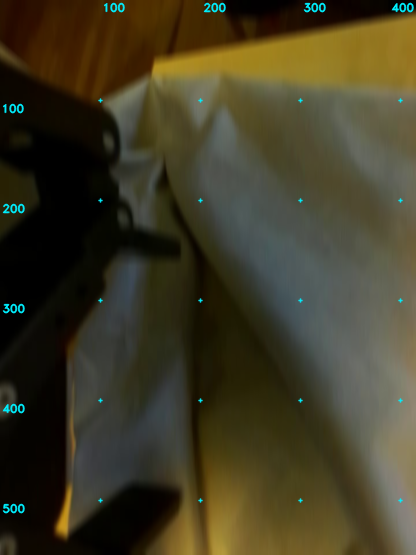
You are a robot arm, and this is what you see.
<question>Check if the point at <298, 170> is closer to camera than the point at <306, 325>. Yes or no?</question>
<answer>No</answer>
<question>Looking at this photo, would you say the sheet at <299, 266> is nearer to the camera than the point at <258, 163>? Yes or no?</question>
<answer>Yes</answer>
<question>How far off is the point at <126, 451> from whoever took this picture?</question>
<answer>17.6 centimeters</answer>
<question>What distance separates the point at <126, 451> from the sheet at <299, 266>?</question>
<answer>10.5 centimeters</answer>
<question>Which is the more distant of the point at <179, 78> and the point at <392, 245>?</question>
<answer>The point at <179, 78></answer>
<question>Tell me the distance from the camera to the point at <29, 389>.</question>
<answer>7.3 centimeters</answer>
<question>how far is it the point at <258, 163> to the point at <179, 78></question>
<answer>6.9 centimeters</answer>
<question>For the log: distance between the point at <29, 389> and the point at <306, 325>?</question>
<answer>9.4 centimeters</answer>
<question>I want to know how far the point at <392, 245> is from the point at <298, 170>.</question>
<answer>4.9 centimeters</answer>
